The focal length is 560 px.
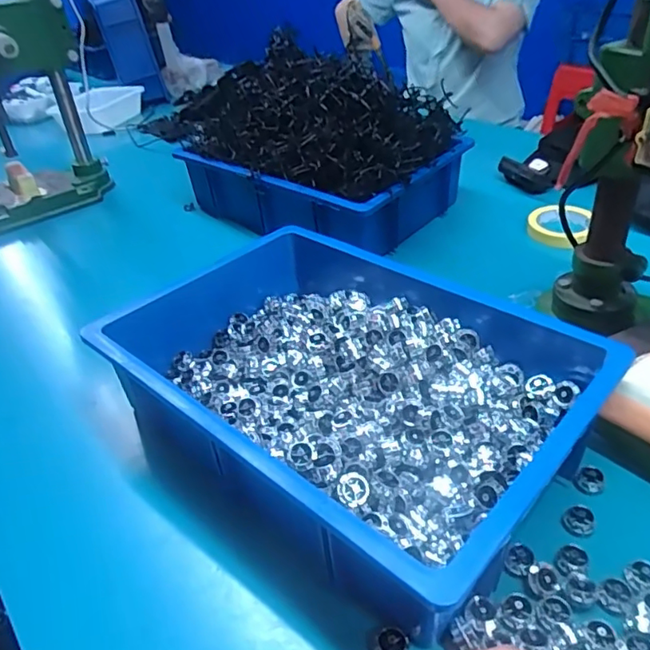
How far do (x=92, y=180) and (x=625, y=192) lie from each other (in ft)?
3.648

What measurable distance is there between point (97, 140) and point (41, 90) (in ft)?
2.199

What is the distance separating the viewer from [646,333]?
1.973ft

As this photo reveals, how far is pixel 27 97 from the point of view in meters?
2.214

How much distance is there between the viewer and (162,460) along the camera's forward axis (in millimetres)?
574

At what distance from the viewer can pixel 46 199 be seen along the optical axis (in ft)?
4.069

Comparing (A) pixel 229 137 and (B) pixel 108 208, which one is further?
(B) pixel 108 208

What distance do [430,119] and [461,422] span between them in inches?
23.33

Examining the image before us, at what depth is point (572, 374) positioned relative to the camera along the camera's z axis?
543 millimetres

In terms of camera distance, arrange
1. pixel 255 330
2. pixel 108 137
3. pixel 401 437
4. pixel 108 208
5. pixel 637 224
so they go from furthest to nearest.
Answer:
1. pixel 108 137
2. pixel 108 208
3. pixel 637 224
4. pixel 255 330
5. pixel 401 437

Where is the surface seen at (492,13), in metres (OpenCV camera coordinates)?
(0.409, -0.762, 1.377)

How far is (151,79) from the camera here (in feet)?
7.073

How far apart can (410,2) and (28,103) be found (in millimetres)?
1557

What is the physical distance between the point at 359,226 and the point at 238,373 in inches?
11.72

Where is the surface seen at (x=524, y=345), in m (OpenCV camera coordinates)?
(0.207, 0.021, 0.585)

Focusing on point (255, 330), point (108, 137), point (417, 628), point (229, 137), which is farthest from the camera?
point (108, 137)

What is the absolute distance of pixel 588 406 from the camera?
0.442m

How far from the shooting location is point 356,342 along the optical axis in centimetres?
60.4

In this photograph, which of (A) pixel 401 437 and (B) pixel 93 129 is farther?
(B) pixel 93 129

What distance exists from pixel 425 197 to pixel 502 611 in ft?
2.040

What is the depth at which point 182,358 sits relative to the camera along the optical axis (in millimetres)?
669

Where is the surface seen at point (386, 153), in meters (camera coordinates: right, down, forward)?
(0.089, -0.246, 0.811)

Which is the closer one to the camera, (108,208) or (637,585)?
(637,585)
